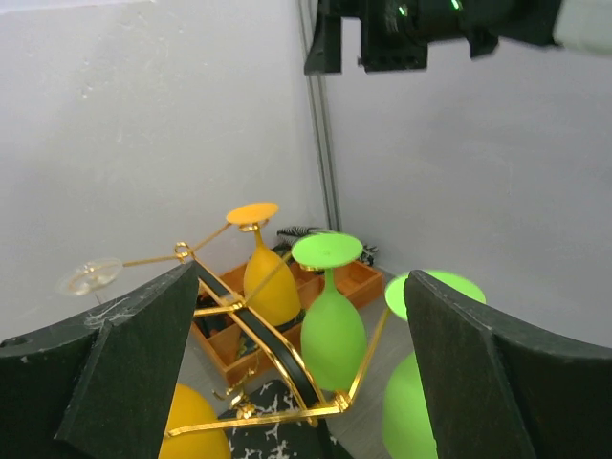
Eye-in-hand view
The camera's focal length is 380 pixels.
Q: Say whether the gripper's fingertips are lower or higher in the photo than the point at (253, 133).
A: lower
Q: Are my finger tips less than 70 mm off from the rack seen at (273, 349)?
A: no
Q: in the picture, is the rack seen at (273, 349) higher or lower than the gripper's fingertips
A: lower
